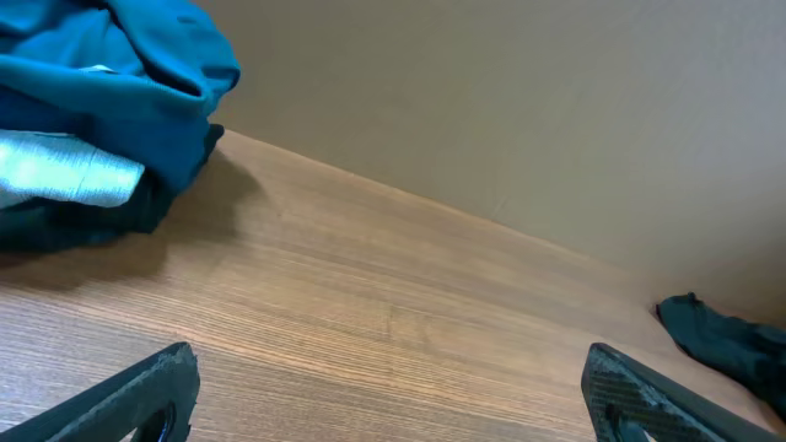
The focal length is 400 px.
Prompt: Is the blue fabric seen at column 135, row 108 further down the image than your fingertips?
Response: No

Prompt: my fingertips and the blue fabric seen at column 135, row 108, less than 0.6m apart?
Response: Yes

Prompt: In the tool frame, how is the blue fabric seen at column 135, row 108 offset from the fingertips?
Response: Left: 0.186m, up: 0.020m, forward: 0.220m

